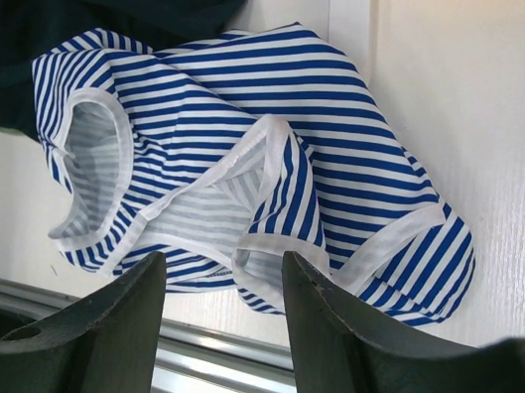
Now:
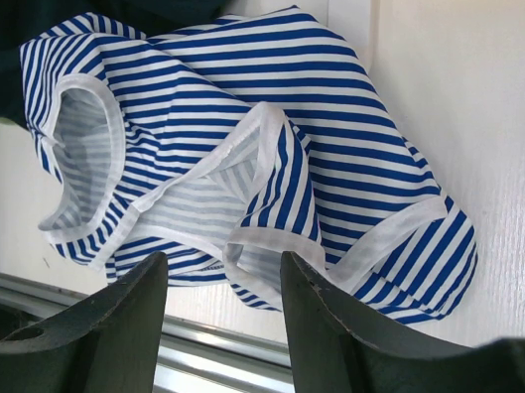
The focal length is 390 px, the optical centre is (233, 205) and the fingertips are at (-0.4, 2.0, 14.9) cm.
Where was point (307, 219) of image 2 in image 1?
[312, 226]
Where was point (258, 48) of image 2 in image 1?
[262, 62]
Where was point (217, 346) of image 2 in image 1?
[222, 351]
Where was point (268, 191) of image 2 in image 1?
[274, 199]
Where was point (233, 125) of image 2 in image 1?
[239, 136]
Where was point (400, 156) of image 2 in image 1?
[400, 165]
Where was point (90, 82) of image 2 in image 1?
[101, 96]
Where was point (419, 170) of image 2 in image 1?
[418, 178]
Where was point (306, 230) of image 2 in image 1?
[311, 236]
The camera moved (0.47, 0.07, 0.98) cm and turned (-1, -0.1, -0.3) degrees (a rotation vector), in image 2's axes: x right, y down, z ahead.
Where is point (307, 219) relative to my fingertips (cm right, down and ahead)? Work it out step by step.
Same point in image 1: (312, 226)
Lens distortion: small
Corrected for the turn = (312, 226) rotated by (1, 0.1, 0.3) degrees = (313, 220)
Disparity in x = 313 - 307 = 6 px, too small to triangulate
Depth ≈ 20.8 cm
Right of the camera = (x - centre x) × depth / focal length = (307 - 233) × 20.8 / 390 = 3.9 cm
Down from the camera = (y - centre y) × depth / focal length = (219 - 205) × 20.8 / 390 = 0.7 cm
Offset = (right, down, depth) - fingertips = (3.9, 0.7, 20.8) - (-0.4, 2.0, 14.9) = (4.3, -1.3, 5.9) cm
Between the fingers? no
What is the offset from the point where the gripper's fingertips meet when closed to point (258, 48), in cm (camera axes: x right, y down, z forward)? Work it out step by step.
Same point in image 1: (262, 62)
Lens distortion: small
Corrected for the turn = (262, 62) rotated by (1, 0.1, 0.3) degrees = (264, 54)
Disparity in x = 264 - 258 = 6 px, too small to triangulate
Depth ≈ 25.4 cm
Right of the camera = (x - centre x) × depth / focal length = (258 - 233) × 25.4 / 390 = 1.6 cm
Down from the camera = (y - centre y) × depth / focal length = (48 - 205) × 25.4 / 390 = -10.2 cm
Offset = (right, down, depth) - fingertips = (1.6, -10.2, 25.4) - (-0.4, 2.0, 14.9) = (2.0, -12.2, 10.5) cm
Between the fingers? no
